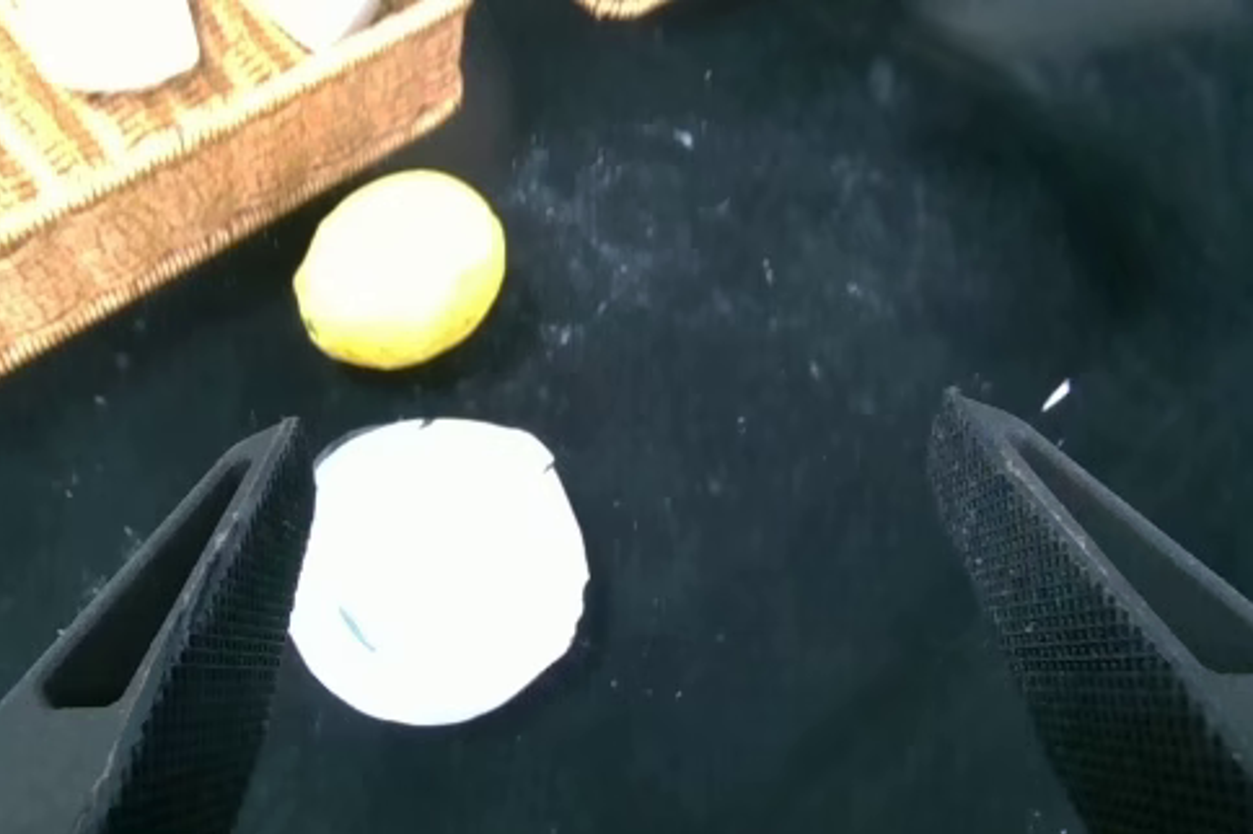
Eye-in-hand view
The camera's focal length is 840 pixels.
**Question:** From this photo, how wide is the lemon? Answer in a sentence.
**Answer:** The span of the lemon from edge to edge is 8.0 centimeters.

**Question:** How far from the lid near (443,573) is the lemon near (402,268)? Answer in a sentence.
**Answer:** The direct distance between the lemon and the lid works out to 10.6 centimeters.

